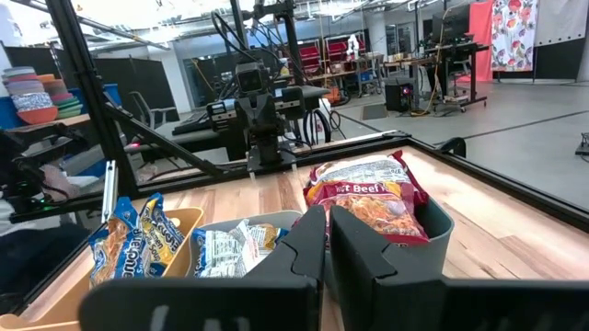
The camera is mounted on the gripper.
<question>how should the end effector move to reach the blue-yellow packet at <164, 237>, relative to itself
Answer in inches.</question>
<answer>That's 7.2 in to the left, 6.3 in down and 8.9 in forward.</answer>
